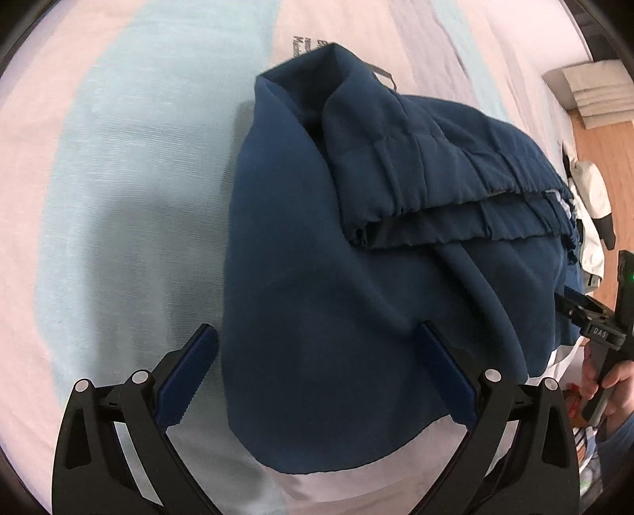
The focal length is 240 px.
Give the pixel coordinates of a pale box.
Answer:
(586, 87)

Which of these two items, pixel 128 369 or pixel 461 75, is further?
pixel 461 75

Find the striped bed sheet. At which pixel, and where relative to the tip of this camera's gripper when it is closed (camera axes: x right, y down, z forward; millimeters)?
[118, 197], offset (-99, -66, -43)

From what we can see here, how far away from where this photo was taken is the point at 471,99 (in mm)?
207

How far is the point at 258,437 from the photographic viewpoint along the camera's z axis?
0.319ft

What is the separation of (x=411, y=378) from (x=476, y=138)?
0.143m

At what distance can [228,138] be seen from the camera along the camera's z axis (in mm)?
110

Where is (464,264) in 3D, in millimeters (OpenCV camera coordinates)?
(73, 2, 104)

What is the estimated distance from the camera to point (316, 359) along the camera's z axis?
0.330 feet

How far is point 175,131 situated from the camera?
9.9 cm

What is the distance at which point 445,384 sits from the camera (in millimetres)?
74

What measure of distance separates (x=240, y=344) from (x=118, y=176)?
0.345ft

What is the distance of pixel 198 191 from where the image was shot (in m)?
0.105

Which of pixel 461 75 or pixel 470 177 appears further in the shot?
pixel 461 75

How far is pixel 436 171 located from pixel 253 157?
7.6 centimetres

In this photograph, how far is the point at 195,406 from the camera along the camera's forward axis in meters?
0.098

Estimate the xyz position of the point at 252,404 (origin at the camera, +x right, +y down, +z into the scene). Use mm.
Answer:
(-31, 68, 97)

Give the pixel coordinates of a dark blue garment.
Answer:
(337, 277)

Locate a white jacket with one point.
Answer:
[590,197]
